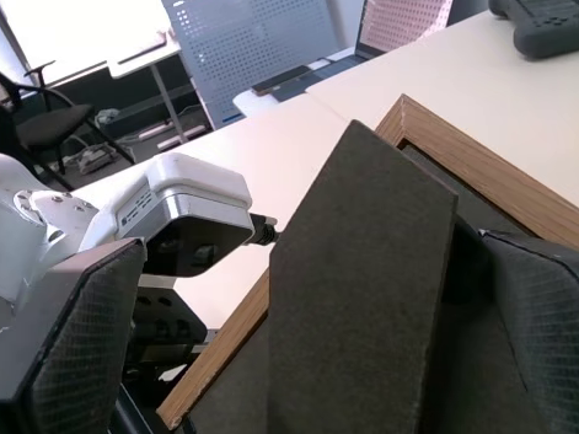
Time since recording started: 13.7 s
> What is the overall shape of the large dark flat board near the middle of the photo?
Four-sided, roughly rectangular
> What depth does the camera see the spot at (364, 314) at?
Along the camera's viewing axis, the spot at (364, 314) is 11 cm out.
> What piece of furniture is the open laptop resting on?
A white table
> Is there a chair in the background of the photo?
Yes, a dark chair can be seen in the background on the left.
> Is the spot at pixel (477, 160) in excess of 27 cm from the lens?
no
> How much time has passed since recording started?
13.7 seconds have passed since recording started.
